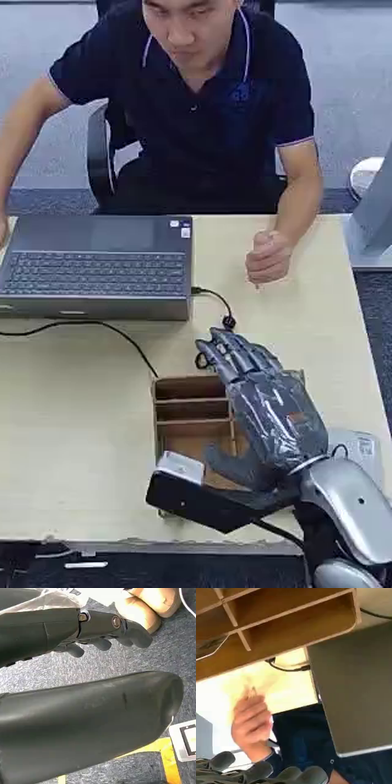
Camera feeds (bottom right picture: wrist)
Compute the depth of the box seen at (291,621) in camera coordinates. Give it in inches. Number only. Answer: 9.0
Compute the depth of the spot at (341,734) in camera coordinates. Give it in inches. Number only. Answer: 9.7
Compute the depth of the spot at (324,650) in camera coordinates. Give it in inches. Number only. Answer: 15.6
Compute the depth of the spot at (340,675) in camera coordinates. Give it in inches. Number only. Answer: 13.0
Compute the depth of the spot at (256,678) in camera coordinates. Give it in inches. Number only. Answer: 20.4
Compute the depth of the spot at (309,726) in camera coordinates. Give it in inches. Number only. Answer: 33.6
